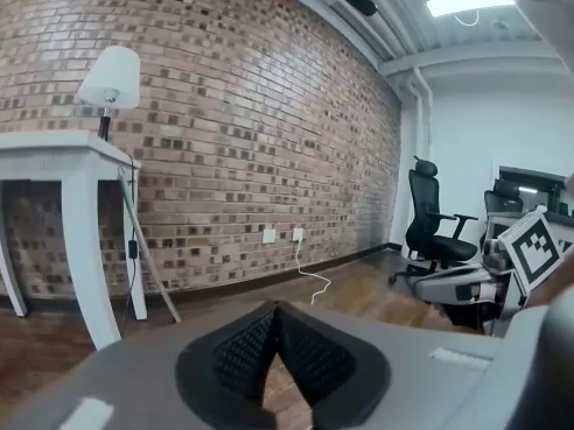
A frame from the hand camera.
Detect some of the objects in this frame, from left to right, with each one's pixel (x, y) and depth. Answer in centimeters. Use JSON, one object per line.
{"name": "white wall outlet", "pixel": [268, 235], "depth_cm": 114.5}
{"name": "black office chair", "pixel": [421, 238], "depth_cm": 120.4}

